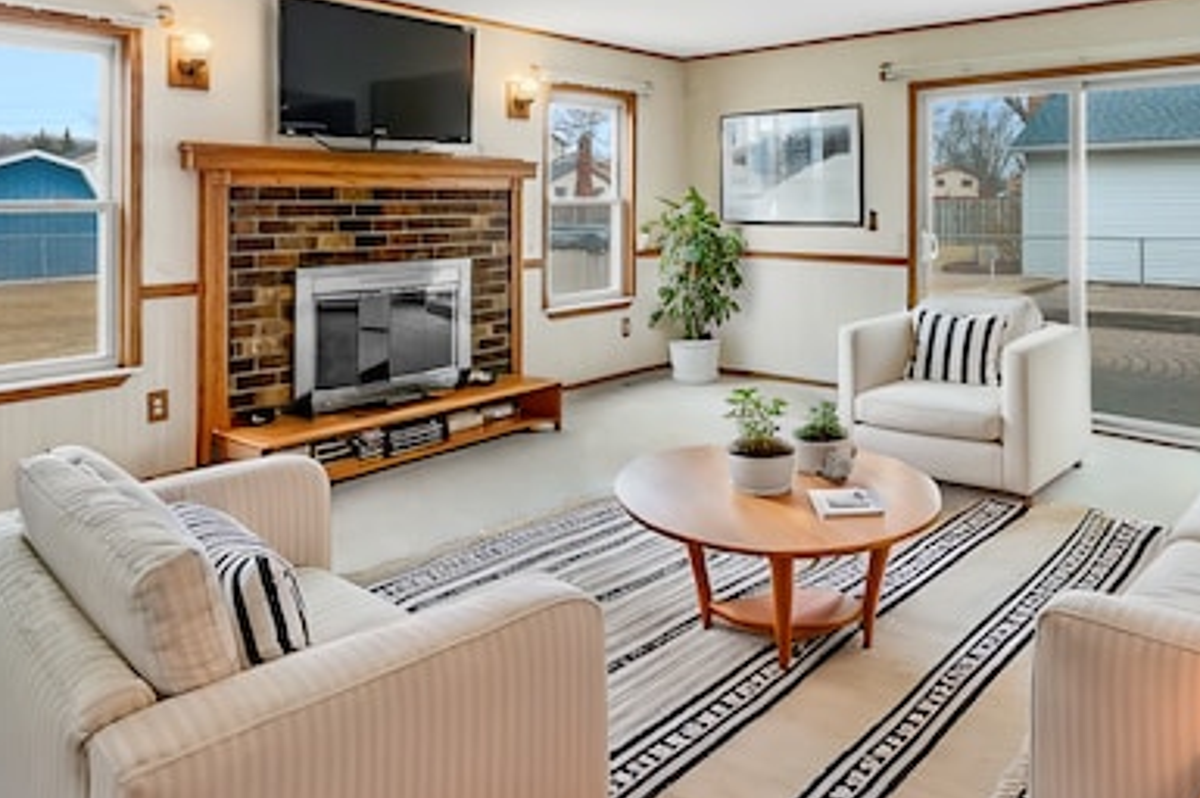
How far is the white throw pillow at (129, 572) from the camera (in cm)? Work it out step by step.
Endpoints: (41, 453), (224, 679)
True size ≈ 39.1 cm
Apparent size = √((224 − 41)² + (679 − 453)²) = 291 px
Focal length ≈ 970 px
Distance = focal length × true size ÷ apparent size = 970 × 39.1 ÷ 291 = 130.3 cm
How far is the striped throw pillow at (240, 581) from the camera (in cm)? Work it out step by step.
Endpoints: (184, 501), (263, 664)
True size ≈ 26.6 cm
Apparent size = √((263 − 184)² + (664 − 501)²) = 181 px
Distance = focal length × true size ÷ apparent size = 970 × 26.6 ÷ 181 = 142.6 cm
